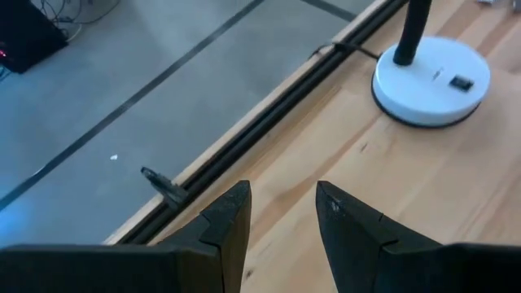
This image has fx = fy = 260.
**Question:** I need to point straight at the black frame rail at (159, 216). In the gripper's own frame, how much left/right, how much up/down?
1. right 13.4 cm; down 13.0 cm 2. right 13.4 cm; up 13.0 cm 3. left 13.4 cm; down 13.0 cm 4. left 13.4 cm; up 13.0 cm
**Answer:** 3. left 13.4 cm; down 13.0 cm

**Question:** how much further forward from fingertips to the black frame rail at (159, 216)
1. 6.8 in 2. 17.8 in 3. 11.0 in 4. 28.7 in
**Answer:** 1. 6.8 in

